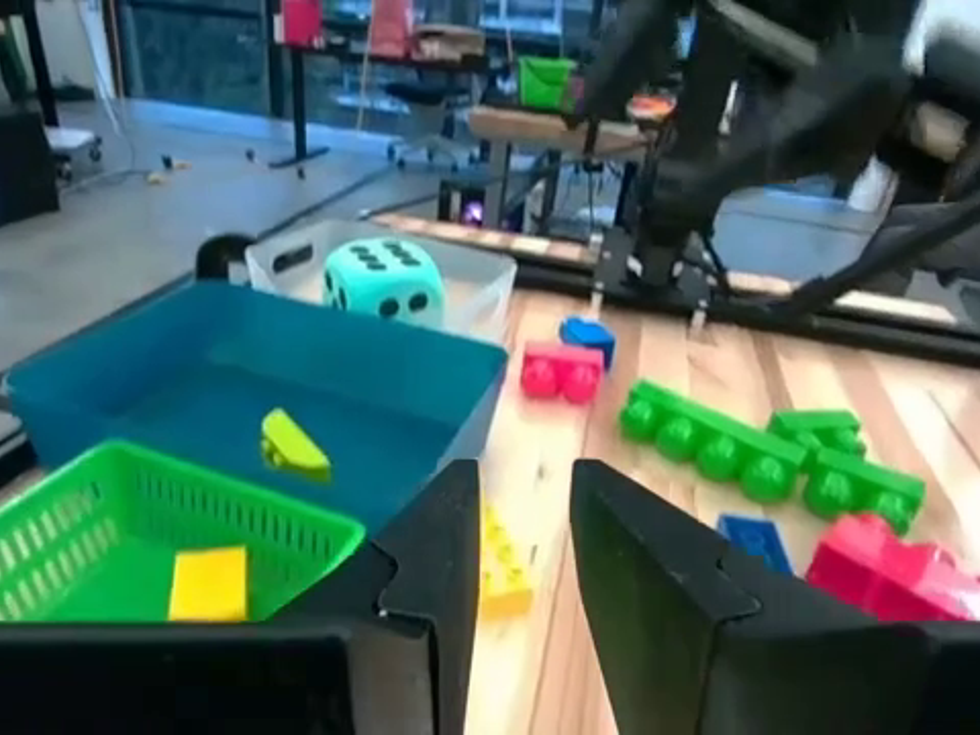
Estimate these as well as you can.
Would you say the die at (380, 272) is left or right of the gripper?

The answer is left.

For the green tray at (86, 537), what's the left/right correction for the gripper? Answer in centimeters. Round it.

Roughly 21 cm to the left.

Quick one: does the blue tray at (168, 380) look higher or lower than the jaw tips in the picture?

In the picture, the blue tray at (168, 380) appears higher than the jaw tips.

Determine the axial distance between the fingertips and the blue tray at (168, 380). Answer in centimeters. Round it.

Estimated 36 cm.

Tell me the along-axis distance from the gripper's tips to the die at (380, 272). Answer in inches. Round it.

Approx. 16 in.

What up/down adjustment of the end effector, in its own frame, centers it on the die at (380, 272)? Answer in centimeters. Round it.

The up/down offset of the die at (380, 272) from the tool axis, in the gripper's own frame, is 4 cm down.

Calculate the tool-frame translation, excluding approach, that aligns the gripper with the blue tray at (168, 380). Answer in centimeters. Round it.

You'd move 24 cm to the left and 12 cm down.

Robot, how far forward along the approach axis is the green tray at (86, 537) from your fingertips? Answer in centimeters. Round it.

I'd say 18 cm.

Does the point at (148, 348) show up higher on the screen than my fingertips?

Yes.

